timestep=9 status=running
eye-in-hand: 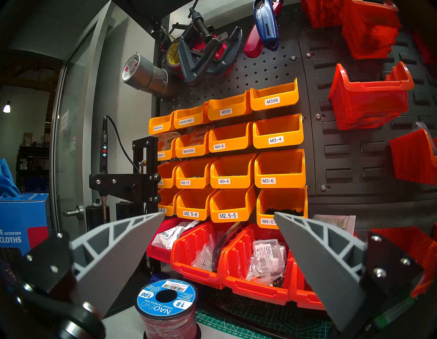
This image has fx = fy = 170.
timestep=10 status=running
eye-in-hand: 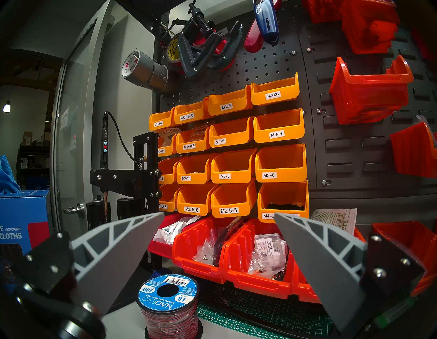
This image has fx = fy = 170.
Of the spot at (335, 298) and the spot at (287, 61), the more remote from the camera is the spot at (287, 61).
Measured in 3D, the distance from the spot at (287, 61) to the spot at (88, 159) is 972 millimetres.
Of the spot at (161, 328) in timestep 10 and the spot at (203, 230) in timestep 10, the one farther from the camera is the spot at (203, 230) in timestep 10.
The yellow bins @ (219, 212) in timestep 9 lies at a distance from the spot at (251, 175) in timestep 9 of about 106 millimetres.
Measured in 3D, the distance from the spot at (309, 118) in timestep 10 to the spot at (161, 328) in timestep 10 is 461 millimetres.
